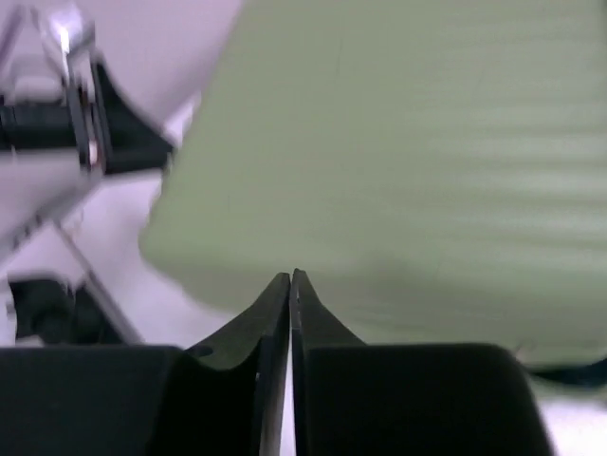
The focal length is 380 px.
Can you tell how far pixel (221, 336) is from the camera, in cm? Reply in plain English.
Relative to the camera, pixel (221, 336) sits at a depth of 8.4 cm.
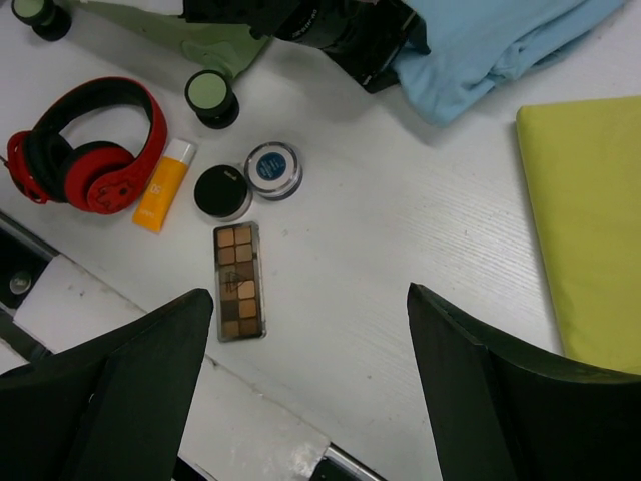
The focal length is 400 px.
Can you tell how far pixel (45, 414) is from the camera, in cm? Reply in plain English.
Relative to the camera, pixel (45, 414) sits at a depth of 6.2 cm.
